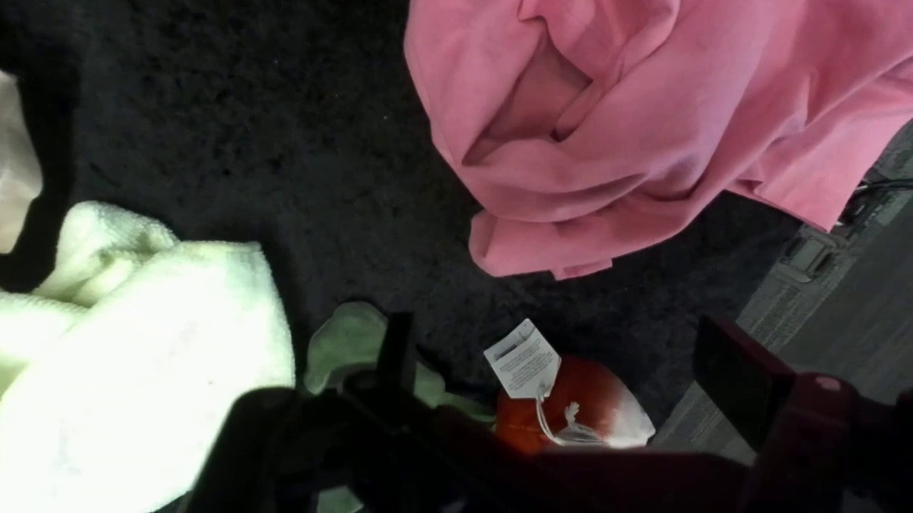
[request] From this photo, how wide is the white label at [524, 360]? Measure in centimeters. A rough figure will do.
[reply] 3
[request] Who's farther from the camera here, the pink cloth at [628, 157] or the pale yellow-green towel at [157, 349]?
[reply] pale yellow-green towel
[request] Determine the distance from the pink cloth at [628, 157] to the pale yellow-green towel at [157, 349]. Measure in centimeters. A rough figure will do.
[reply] 22
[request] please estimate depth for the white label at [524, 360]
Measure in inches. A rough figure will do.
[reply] 11
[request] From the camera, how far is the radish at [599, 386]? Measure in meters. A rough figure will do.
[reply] 0.26
